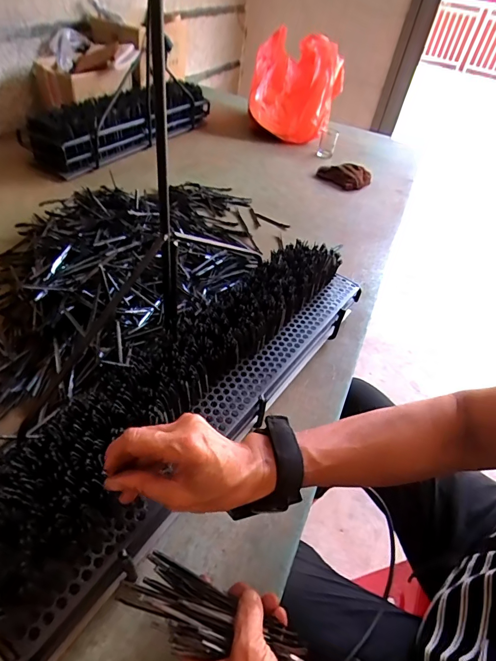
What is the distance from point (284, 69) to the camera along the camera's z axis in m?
1.095

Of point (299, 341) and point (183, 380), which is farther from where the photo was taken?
point (299, 341)

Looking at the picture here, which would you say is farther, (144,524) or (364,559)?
(364,559)

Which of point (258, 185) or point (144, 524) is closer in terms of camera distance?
point (144, 524)

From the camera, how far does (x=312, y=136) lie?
45.25 inches

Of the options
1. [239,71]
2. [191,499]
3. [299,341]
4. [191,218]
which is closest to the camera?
[191,499]

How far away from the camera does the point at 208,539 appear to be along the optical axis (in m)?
0.408

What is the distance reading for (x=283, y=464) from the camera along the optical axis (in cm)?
32.0

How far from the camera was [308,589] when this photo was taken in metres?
0.434

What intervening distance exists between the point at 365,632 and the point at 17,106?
1266 mm

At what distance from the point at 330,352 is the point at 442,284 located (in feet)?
2.081

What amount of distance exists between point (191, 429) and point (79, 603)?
6.89 inches

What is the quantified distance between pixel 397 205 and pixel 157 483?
3.157 feet

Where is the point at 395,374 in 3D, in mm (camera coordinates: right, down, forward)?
(512, 152, 1364)

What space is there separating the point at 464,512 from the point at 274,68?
1148mm

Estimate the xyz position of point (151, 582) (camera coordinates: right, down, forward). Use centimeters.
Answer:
(-8.0, 21.1, 32.8)

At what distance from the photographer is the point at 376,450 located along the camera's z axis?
33.9 cm

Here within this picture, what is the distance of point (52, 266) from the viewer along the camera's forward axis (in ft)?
1.845

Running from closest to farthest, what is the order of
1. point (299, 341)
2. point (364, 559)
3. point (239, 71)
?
point (299, 341) < point (364, 559) < point (239, 71)

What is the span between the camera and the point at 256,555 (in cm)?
40.7

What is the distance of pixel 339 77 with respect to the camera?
43.50 inches

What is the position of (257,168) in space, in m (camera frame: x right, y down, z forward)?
(0.024, -0.422, 1.026)

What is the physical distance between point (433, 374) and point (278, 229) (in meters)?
0.750
